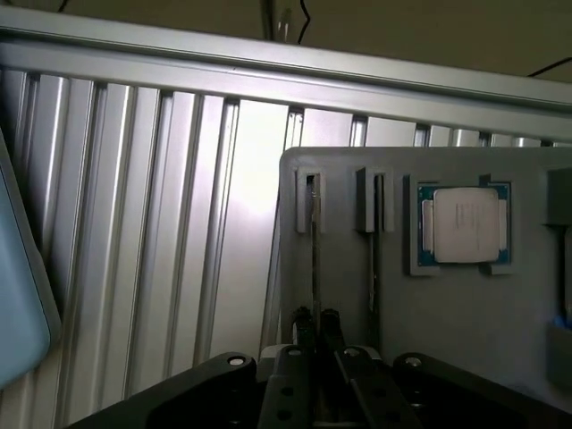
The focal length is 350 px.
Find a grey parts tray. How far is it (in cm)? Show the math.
Location: (477, 316)
Edge pixels: (281, 279), (558, 279)
Span in pixels = 558 − 281 = 277 px
True span ≈ 16.7 cm
Depth = focal length × true span ÷ span in pixels = 350 × 16.7 ÷ 277 = 21.1 cm
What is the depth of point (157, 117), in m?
0.21
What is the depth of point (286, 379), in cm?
9.1
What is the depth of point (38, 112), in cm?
20.8
